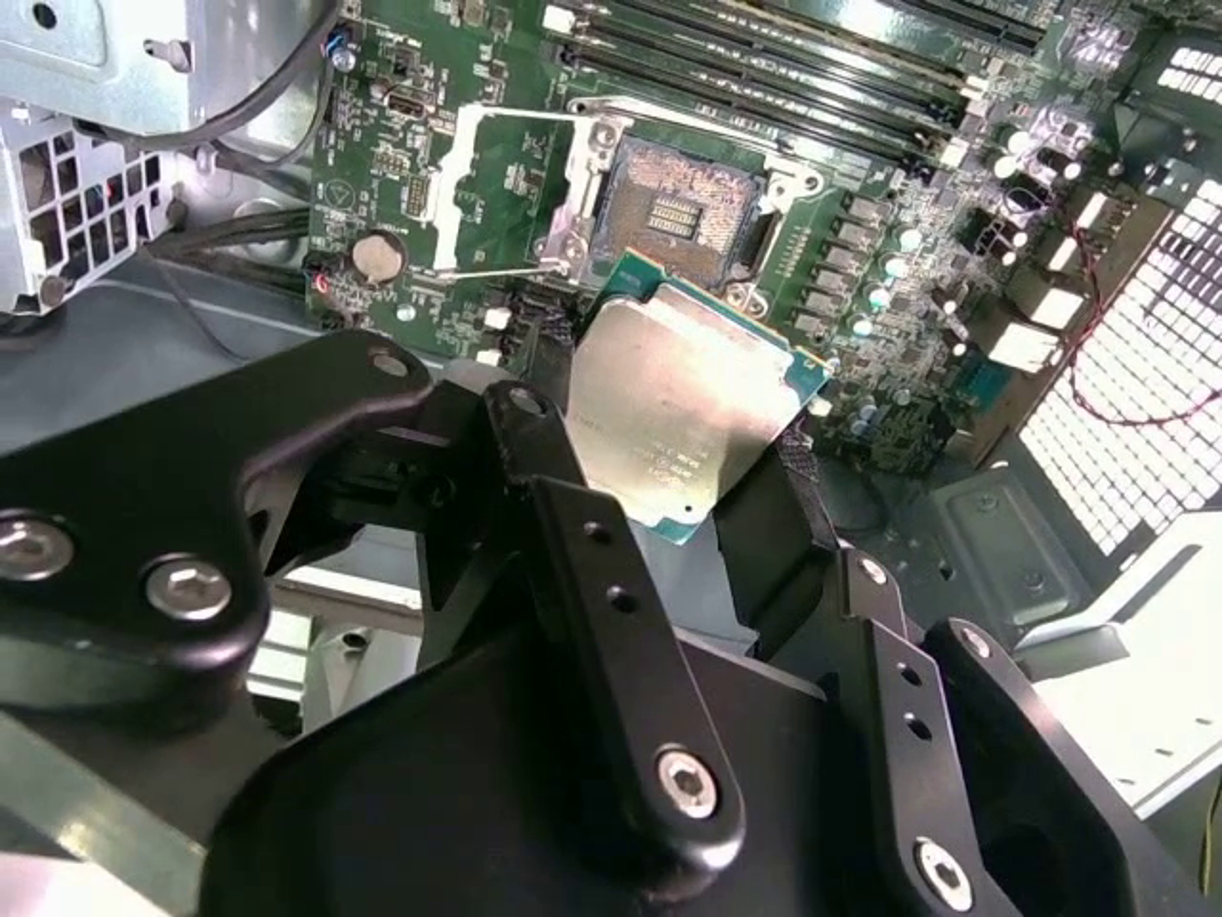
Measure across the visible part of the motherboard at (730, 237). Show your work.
Real size ≈ 31.9 cm
Edge pixels: (312, 237), (1106, 237)
Apparent size = 1106 − 312 = 794 px
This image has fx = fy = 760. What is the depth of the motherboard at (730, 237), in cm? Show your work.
Distance = focal length × real size / apparent size = 760 × 31.9 / 794 = 30.5 cm
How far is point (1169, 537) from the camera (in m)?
0.221
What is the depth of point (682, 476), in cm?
15.1
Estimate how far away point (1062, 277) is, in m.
0.295
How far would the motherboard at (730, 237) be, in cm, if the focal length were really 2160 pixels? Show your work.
Distance = focal length × real size / apparent size = 2160 × 31.9 / 794 = 86.8 cm
